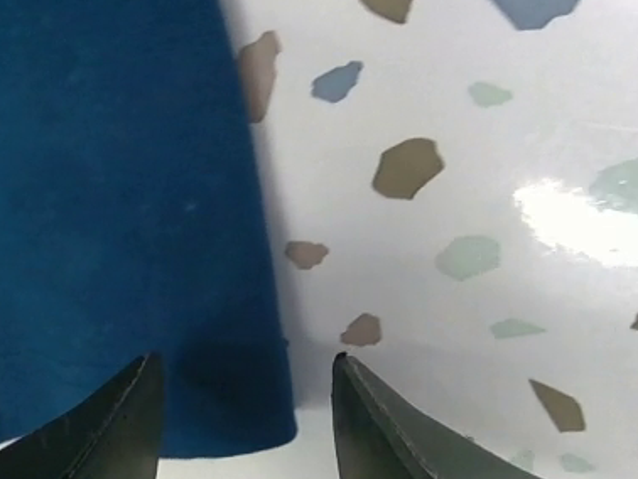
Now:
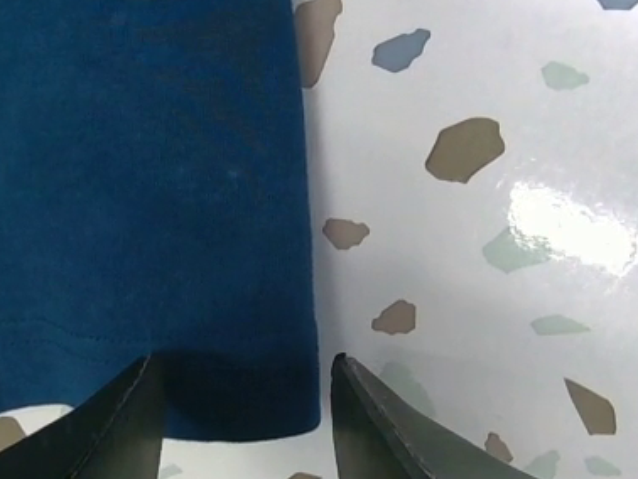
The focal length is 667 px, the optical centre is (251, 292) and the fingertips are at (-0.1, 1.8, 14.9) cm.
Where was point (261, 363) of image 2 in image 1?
[236, 381]
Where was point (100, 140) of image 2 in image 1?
[70, 185]
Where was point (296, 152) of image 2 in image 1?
[248, 184]
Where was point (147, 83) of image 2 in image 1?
[106, 131]
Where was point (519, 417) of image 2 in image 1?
[490, 418]
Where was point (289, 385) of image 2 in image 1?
[267, 399]
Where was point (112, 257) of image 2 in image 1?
[90, 290]
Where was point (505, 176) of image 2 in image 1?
[448, 190]
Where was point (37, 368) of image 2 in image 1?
[34, 397]
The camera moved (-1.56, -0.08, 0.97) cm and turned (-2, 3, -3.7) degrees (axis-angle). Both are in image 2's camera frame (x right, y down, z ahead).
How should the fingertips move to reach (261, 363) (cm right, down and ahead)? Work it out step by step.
In image 1: (236, 381)
Lens distortion: small
Corrected for the turn = (236, 381) rotated by (2, -3, 3.7) degrees = (196, 355)
Disparity in x = 196 - 261 = -65 px
Pixels from centre = 196 - 251 = -55 px
Depth = (focal length × move right - pixels from centre × move ahead) / disparity = (667 × (-1.56) - (-55) × 0.97) / (-65) = (-1040.52 - (-53.35)) / (-65) = -987.17 / (-65) = 15.2 cm
Right of the camera = (x - centre x) × depth / focal length = (261 - 251) × 15.2 / 667 = 0.2 cm
Down from the camera = (y - centre y) × depth / focal length = (363 - 292) × 15.2 / 667 = 1.6 cm
Offset = (right, down, depth) - fingertips = (0.2, 1.6, 15.2) - (-0.1, 1.8, 14.9) = (0.3, -0.2, 0.3) cm
Would the fingertips close on that exact spot? yes
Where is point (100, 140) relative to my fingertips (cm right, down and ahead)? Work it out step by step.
In image 1: (70, 185)
Lens distortion: small
Corrected for the turn = (70, 185) rotated by (2, -3, 3.7) degrees = (39, 146)
Disparity in x = 39 - 100 = -61 px
Pixels from centre = 39 - 251 = -212 px
Depth = (focal length × move right - pixels from centre × move ahead) / disparity = (667 × (-1.56) - (-212) × 0.97) / (-61) = (-1040.52 - (-205.64)) / (-61) = -834.88 / (-61) = 13.7 cm
Right of the camera = (x - centre x) × depth / focal length = (100 - 251) × 13.7 / 667 = -3.1 cm
Down from the camera = (y - centre y) × depth / focal length = (140 - 292) × 13.7 / 667 = -3.1 cm
Offset = (right, down, depth) - fingertips = (-3.1, -3.1, 13.7) - (-0.1, 1.8, 14.9) = (-3.0, -4.9, -1.2) cm
Would the fingertips close on that exact spot? no
